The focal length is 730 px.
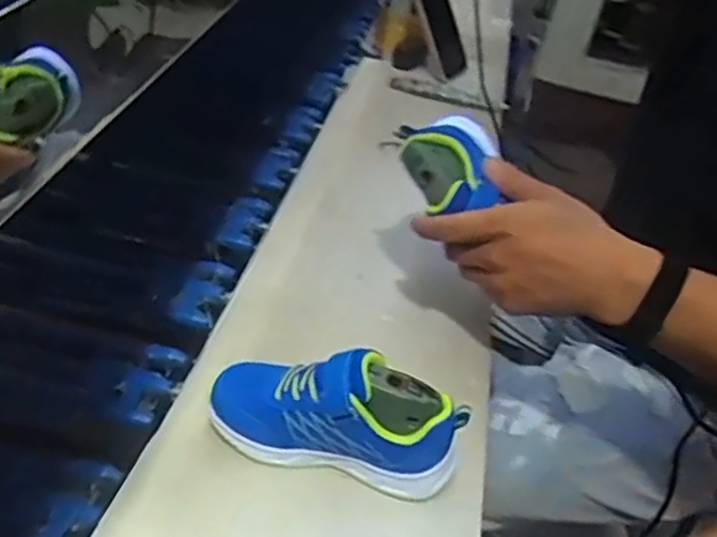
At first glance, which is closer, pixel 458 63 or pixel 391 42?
pixel 458 63

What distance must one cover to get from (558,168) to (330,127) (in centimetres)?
115.3

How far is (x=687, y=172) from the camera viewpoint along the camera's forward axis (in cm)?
86.7

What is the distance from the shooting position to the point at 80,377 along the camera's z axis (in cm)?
64.0

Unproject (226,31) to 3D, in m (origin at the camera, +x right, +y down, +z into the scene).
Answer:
(-0.235, -0.419, 1.314)

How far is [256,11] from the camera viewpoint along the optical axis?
129.6 centimetres

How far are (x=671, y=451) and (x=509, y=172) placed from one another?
1.257 feet

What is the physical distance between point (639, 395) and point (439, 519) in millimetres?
353

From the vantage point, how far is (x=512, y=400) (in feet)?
2.47

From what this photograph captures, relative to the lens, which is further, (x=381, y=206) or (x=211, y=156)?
(x=211, y=156)

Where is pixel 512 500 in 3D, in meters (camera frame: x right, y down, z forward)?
(0.156, 0.235, 0.726)

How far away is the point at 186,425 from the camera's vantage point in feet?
1.70

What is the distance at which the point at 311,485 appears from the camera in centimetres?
50.2

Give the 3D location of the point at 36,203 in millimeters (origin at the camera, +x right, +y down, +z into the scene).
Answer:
(-382, -77, 859)

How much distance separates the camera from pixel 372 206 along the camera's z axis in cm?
80.0

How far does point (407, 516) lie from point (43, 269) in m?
0.50

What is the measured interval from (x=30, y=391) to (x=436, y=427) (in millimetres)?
352

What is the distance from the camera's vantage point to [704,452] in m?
0.76

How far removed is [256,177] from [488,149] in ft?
1.47

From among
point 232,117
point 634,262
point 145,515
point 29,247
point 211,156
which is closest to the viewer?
point 145,515

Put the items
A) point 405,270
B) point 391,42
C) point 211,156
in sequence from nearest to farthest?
point 405,270 → point 211,156 → point 391,42

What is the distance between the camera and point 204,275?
0.79 m

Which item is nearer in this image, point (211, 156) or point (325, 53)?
point (211, 156)
